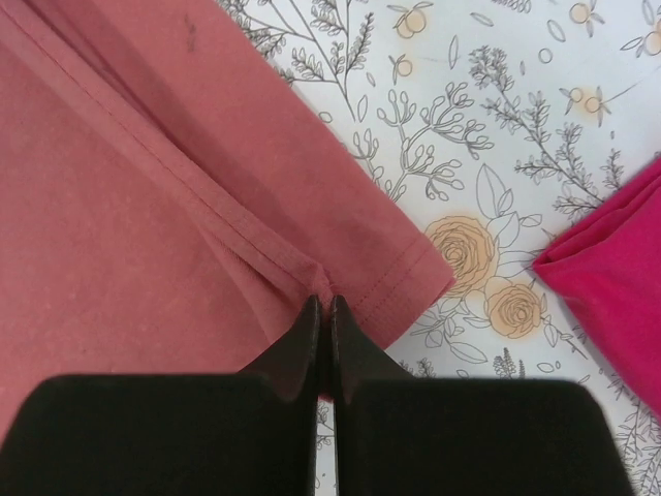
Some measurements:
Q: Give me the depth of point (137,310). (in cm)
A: It's roughly 18.7cm from the lens.
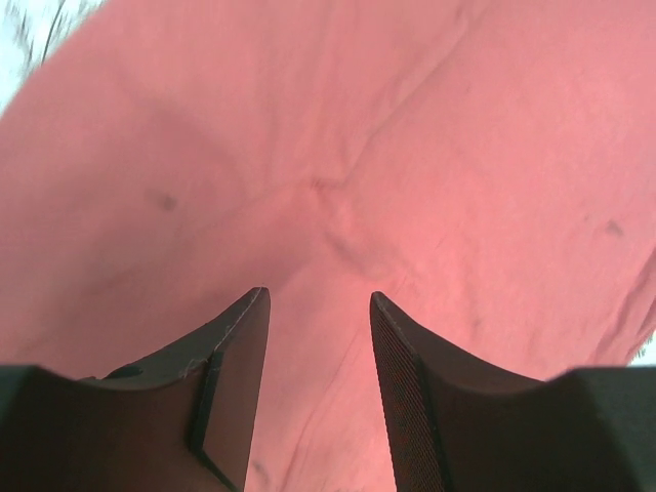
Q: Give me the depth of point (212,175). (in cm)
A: It's roughly 17.6cm from the lens.
